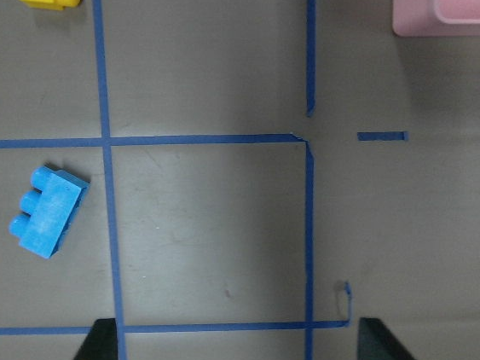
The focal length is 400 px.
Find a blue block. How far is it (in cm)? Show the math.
Location: (50, 208)
Endpoints: (27, 249), (64, 171)
Span in the image = sqrt((64 - 27)^2 + (249 - 171)^2) = 86 px
Actual span: about 10.1 cm
Depth = focal length * actual span / span in the image = 400 * 10.1 / 86 = 47.0 cm
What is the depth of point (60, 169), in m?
0.48
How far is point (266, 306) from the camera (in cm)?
52.2
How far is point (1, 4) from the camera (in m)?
0.44
